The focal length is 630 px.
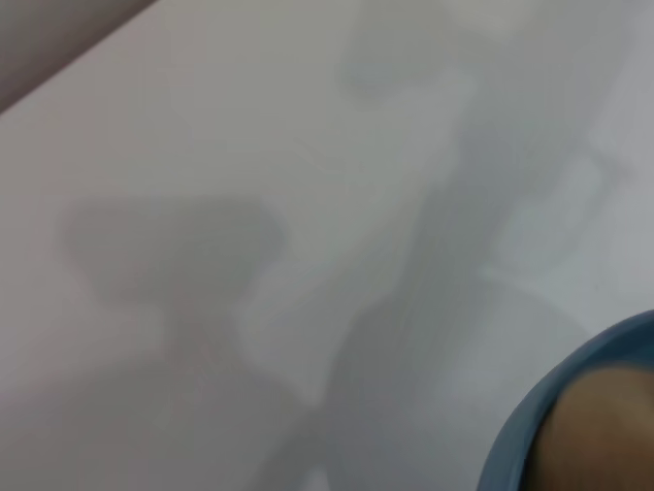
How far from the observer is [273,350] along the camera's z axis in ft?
0.990

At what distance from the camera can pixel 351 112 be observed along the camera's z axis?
354mm

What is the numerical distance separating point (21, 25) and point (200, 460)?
0.823ft

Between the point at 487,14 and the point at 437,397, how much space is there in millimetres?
235

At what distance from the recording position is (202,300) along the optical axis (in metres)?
0.307

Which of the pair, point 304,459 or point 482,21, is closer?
point 304,459

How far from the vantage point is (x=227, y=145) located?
0.339 metres

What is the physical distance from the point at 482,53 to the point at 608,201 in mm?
113

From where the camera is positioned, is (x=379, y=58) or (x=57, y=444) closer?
(x=57, y=444)

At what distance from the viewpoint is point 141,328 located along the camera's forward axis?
0.301 meters

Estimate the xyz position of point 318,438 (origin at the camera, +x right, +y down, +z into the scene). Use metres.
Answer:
(-0.004, 0.089, 0.289)

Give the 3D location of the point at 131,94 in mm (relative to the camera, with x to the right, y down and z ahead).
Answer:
(-107, -83, 346)

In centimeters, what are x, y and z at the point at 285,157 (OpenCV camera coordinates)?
(-2.3, -4.8, 33.9)

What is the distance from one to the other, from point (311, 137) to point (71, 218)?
0.131 metres

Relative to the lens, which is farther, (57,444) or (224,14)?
(224,14)

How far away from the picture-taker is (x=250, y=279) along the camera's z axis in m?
0.313

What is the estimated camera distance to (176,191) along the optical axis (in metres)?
0.327

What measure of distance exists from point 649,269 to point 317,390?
18.7 centimetres

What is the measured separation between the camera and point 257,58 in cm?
36.1

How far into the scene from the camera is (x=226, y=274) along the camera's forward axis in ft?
1.027

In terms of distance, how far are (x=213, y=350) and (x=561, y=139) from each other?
8.84 inches
